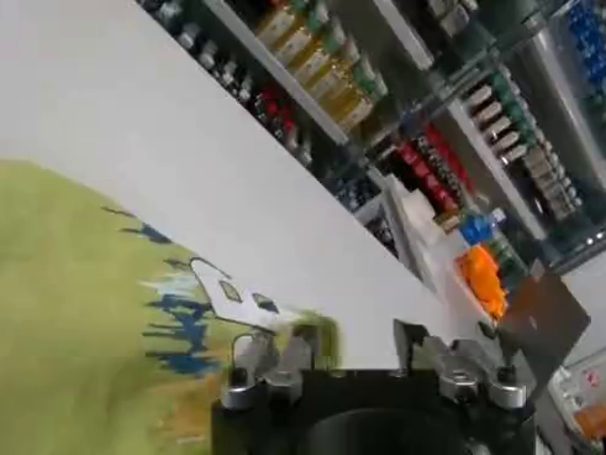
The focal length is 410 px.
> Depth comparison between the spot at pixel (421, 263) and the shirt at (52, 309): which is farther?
The spot at pixel (421, 263), it's more distant.
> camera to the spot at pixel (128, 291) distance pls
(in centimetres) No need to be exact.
About 23 centimetres.
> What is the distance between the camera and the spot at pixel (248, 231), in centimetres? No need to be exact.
Looks like 39 centimetres.
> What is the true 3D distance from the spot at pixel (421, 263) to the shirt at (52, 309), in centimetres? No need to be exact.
Just about 84 centimetres.
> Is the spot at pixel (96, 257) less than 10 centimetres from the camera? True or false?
False.
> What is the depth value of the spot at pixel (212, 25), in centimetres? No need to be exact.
Estimated at 134 centimetres.
